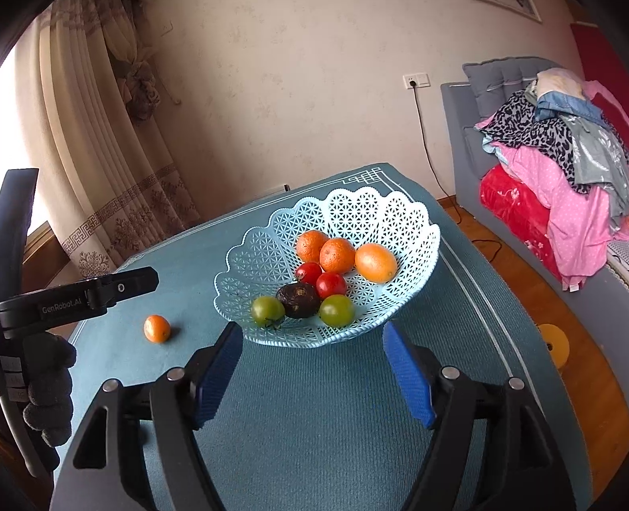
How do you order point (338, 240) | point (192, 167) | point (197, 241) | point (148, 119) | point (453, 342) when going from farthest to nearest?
point (192, 167) → point (148, 119) → point (197, 241) → point (338, 240) → point (453, 342)

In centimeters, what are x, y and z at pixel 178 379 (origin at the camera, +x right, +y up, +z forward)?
(-4.6, -4.2, 6.6)

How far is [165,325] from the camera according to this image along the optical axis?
0.260m

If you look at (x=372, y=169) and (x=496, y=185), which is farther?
(x=496, y=185)

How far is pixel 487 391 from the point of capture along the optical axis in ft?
0.202

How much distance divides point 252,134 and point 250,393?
137.5 centimetres

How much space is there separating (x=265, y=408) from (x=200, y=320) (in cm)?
15.9

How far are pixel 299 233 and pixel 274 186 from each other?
3.973 feet

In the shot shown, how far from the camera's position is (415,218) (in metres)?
0.228

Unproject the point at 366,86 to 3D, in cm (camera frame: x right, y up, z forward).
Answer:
(29.6, 97.0, 114.1)

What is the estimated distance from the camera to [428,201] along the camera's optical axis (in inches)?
12.73

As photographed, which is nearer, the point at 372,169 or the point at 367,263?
the point at 367,263

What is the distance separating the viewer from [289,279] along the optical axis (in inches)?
11.09

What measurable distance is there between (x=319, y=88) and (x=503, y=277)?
54.89 inches

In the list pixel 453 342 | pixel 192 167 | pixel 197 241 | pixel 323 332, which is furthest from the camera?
pixel 192 167

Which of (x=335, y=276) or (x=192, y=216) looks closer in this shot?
(x=335, y=276)

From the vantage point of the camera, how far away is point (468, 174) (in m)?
1.273

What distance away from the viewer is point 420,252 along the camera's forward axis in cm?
20.6

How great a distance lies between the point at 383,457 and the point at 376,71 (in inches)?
61.84

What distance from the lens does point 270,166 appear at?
1368mm

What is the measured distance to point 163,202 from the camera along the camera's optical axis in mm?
1016

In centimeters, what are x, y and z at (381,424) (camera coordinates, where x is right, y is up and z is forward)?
(4.5, -11.3, 13.2)

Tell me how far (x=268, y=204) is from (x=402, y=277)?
0.378 m
